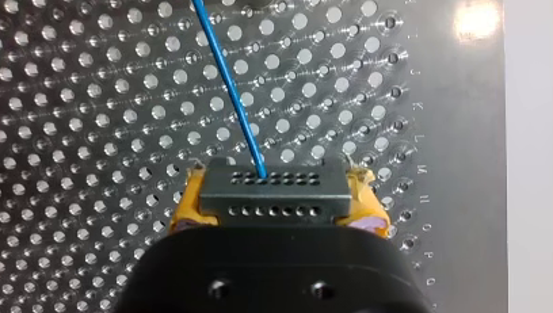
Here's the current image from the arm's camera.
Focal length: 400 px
Input: How far do you reckon point x=2, y=256 is from the perforated desk at x=90, y=94 in millimetres? No need to be exact. Number only.
Output: 158
Input: How far do you reckon point x=12, y=92 is from point x=80, y=133 in millimetres? No need to be exact. Number only.
Output: 54
Input: How far do you reckon point x=443, y=251 is from point x=138, y=282 in millimetres? No need to be exact. Number only.
Output: 243
Input: How far do you reckon point x=292, y=79 is from point x=128, y=193 in millimetres? No need to be exact. Number only.
Output: 142
Input: How far into the scene is the perforated desk at x=90, y=94, counting from the camera in millimetres? No need to be exact. Number only.
Output: 273
Input: Range to point x=12, y=92 in millimetres? No need to be exact. Number only.
Output: 279
Input: How far is point x=292, y=79 from where the picture was taken in millimetres? No need to be exact. Number only.
Output: 254
